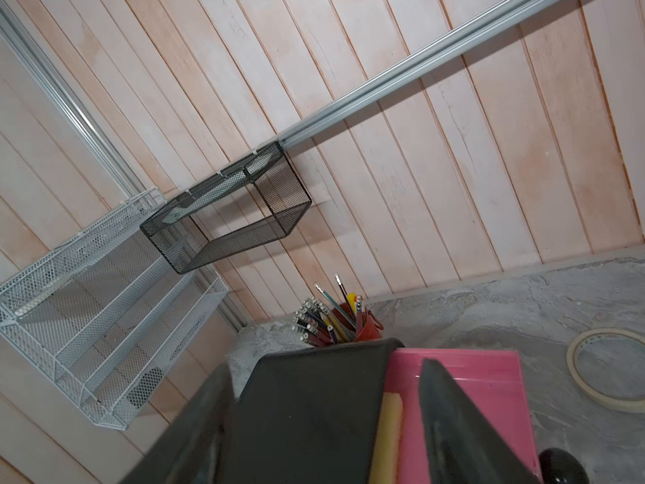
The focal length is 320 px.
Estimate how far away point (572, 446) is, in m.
0.343
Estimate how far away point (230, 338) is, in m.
0.925
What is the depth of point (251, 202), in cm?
75.0
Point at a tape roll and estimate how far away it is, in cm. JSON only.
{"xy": [630, 405], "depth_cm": 33.6}
